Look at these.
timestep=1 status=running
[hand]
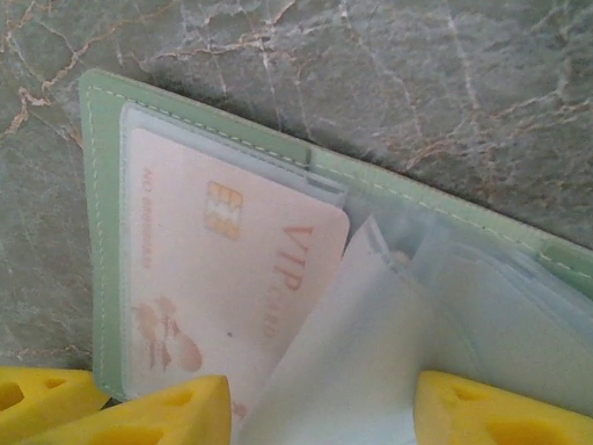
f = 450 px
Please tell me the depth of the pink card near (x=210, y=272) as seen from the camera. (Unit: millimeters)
105
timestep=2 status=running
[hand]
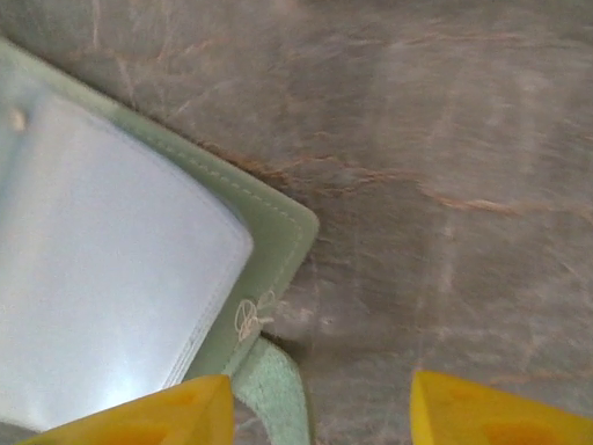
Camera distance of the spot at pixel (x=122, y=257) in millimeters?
128
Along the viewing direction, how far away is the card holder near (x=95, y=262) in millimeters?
129
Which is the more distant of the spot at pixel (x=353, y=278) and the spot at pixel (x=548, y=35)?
spot at pixel (x=353, y=278)
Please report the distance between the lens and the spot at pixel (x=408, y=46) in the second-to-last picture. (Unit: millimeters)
74
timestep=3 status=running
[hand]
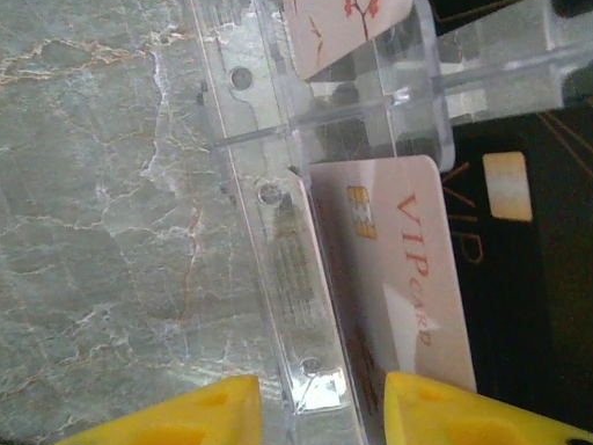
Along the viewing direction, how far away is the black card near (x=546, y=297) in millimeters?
70
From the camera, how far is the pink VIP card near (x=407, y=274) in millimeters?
83
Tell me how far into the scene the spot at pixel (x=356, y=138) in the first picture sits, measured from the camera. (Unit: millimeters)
85
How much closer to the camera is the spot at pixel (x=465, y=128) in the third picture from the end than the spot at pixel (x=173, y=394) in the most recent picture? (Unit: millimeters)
95
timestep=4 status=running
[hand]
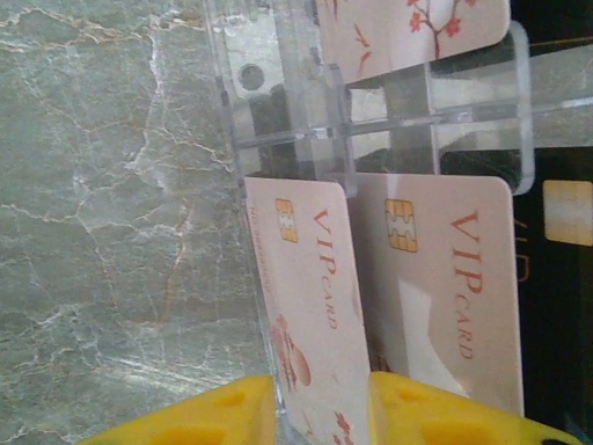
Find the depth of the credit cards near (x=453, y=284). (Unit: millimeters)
78
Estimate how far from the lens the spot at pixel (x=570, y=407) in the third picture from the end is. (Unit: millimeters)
134
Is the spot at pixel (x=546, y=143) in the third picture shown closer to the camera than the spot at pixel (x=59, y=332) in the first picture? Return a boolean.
True
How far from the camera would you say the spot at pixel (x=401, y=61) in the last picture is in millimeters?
81
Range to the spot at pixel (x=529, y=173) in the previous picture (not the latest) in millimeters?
67
